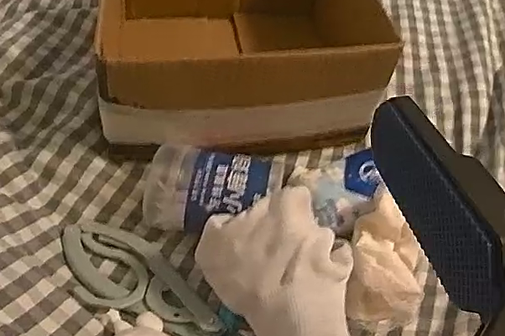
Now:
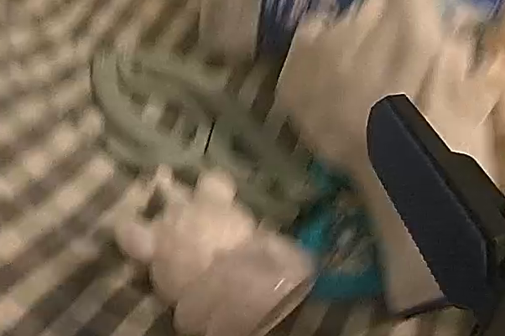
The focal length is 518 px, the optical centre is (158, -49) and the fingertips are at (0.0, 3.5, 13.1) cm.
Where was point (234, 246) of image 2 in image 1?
out of view
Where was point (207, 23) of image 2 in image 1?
[148, 208]
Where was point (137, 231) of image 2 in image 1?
out of view
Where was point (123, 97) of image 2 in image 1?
[86, 256]
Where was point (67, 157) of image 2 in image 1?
[46, 298]
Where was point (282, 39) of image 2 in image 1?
[200, 223]
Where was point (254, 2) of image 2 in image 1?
[182, 196]
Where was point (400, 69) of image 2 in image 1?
[274, 253]
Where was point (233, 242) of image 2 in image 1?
out of view
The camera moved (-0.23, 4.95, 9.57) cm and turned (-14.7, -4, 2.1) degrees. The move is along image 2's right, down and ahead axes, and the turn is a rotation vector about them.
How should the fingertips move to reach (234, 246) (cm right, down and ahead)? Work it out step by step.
Match in image 1: out of view, so can't triangulate
Depth: about 15.7 cm
Right of the camera: about 2.6 cm
Down from the camera: about 10.2 cm
Offset = (right, down, depth) - fingertips = (2.6, 10.2, 15.7) - (0.0, 3.5, 13.1) = (2.6, 6.7, 2.6) cm
Is that point where the fingertips would close? no
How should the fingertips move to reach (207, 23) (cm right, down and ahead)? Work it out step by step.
Match in image 1: (148, 208)
Lens distortion: too large to triangulate
Depth: about 25.0 cm
Right of the camera = (x - centre x) * depth / focal length = (207 - 158) * 25.0 / 518 = 2.4 cm
Down from the camera = (y - centre y) * depth / focal length = (23 - (-49)) * 25.0 / 518 = 3.5 cm
Offset = (right, down, depth) - fingertips = (2.4, 3.5, 25.0) - (0.0, 3.5, 13.1) = (2.4, 0.0, 11.9) cm
Is that point where the fingertips would close? no
